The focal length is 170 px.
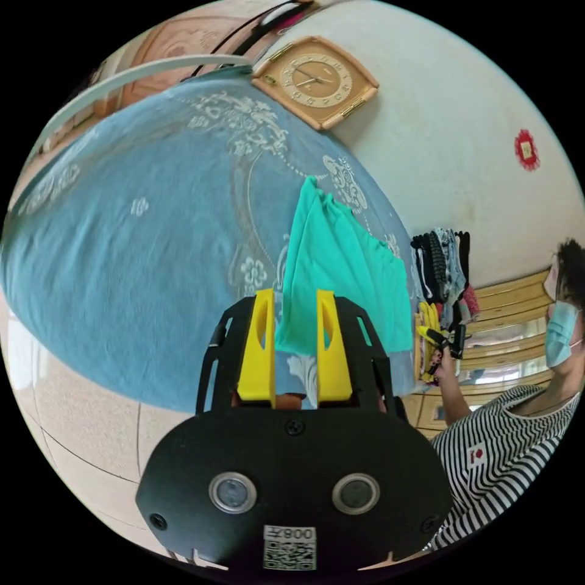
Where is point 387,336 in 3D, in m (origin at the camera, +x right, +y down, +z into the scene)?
(0.322, 0.140, 0.541)

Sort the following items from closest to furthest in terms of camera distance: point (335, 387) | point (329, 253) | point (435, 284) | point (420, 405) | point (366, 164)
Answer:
1. point (335, 387)
2. point (329, 253)
3. point (366, 164)
4. point (435, 284)
5. point (420, 405)

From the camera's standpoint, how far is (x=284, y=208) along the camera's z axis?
34.0 centimetres

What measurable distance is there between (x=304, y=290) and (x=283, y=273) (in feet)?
0.163

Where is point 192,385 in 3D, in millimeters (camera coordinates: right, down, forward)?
(-132, 113, 177)

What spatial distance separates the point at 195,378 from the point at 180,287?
0.118m

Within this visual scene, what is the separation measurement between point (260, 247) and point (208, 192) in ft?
0.434

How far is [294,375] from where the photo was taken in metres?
0.279

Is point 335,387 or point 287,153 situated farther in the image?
point 287,153

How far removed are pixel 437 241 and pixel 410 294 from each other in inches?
21.22

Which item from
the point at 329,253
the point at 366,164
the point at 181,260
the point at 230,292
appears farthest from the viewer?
the point at 366,164

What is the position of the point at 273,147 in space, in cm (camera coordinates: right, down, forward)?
(-5.9, -40.5, 35.9)

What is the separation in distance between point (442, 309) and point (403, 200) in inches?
43.96

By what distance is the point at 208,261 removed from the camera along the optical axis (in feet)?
0.725

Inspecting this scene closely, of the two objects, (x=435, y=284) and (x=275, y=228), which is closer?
(x=275, y=228)

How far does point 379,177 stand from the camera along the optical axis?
2.778 ft

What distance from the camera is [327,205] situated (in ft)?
1.350

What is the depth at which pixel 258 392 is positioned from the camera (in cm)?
6.1

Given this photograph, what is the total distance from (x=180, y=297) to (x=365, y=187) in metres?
0.921

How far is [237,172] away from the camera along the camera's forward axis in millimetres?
277

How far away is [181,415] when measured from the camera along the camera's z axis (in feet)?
0.557

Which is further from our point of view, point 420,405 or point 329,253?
point 420,405

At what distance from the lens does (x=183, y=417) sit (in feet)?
0.560
